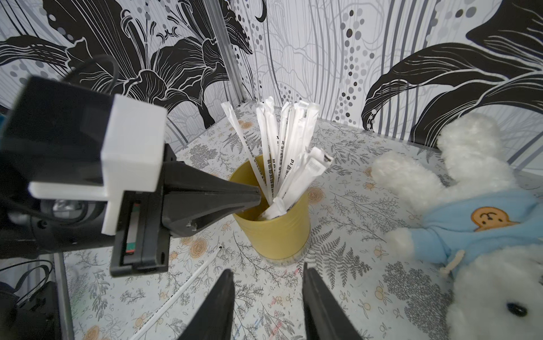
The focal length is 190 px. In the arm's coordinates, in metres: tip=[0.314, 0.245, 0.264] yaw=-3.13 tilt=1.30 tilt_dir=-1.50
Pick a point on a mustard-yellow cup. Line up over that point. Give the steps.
Mustard-yellow cup: at (278, 237)
Going straight down, the gripper lands: below the picture
Error right in the picture ~ -0.016 m
Error up in the picture ~ 0.094 m
Picture right, in the arm's axes = (cos(yaw), sin(yaw)) = (cos(-3.13), sin(-3.13)) = (-1.000, -0.012)
Picture up, in the arm's axes = (-sin(yaw), cos(yaw)) = (0.012, -1.000)
Move = error right * picture right + error up * picture up = -0.016 * (-1.000, -0.012) + 0.094 * (0.012, -1.000) = (0.017, -0.094) m
New position = tip + move = (0.314, 0.245) + (0.017, -0.094) = (0.331, 0.151) m
Distance to move = sqrt(0.017**2 + (-0.094)**2) = 0.096 m
Lined up already (within 0.02 m)? 0.096 >= 0.02, so no
